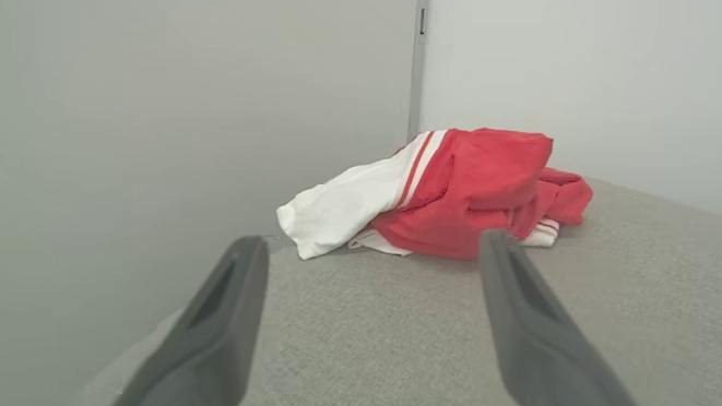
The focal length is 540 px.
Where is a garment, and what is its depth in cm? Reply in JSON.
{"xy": [468, 182], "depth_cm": 35.1}
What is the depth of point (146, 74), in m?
0.480
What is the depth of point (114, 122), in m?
0.468
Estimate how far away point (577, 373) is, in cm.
7.1
